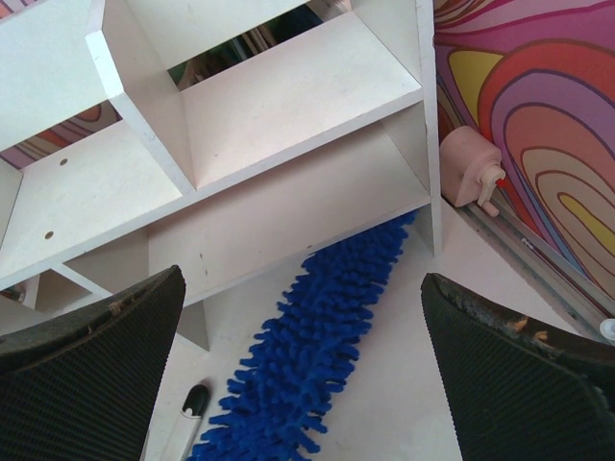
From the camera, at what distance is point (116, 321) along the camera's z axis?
3.81 inches

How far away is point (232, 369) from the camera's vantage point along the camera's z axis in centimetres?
46.8

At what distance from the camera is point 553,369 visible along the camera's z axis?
0.236 feet

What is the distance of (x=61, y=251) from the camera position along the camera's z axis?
29.7cm

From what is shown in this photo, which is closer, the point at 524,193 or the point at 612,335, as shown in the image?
the point at 612,335

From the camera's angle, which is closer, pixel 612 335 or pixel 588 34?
pixel 588 34

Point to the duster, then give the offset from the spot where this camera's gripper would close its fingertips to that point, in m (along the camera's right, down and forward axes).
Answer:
(307,347), offset (0.003, 0.083, 0.190)

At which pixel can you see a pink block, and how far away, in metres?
[470,172], 0.456 metres

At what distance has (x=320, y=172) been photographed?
43.3cm

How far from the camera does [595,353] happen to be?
0.233 ft

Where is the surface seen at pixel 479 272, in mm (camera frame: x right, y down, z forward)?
(201, 44, 440)

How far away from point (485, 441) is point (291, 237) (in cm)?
30.7

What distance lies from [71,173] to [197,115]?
0.435 ft

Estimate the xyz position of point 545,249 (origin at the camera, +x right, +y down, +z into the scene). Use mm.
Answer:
(305, 19, 481)

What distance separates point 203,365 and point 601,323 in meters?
0.449

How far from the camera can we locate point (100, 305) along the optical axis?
10.2 centimetres

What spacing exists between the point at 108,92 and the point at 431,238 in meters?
0.350

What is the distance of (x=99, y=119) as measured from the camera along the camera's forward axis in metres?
0.647

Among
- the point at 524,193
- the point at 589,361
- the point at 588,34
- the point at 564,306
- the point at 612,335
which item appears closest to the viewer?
the point at 589,361
